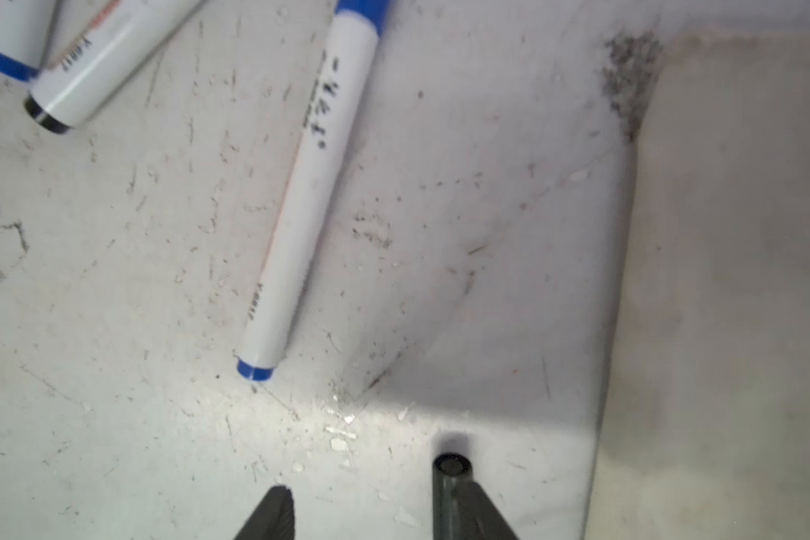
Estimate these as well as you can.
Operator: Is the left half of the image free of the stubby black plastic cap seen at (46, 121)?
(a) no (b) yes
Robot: a
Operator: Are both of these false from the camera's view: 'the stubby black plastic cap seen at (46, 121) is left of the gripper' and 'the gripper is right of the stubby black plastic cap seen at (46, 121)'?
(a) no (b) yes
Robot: a
